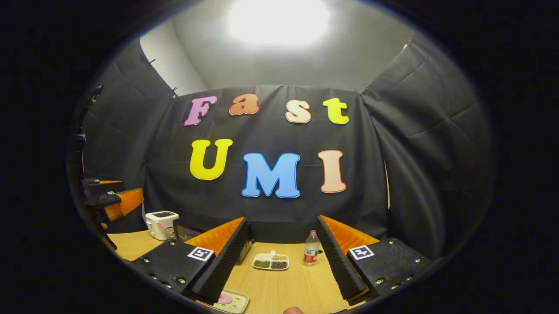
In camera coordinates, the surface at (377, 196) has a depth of 0.745 m.
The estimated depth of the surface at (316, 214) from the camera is 0.758 m.
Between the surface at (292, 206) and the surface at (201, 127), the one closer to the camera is the surface at (292, 206).
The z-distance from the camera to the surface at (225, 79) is 2.272 m.
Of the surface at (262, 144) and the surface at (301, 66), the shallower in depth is the surface at (262, 144).
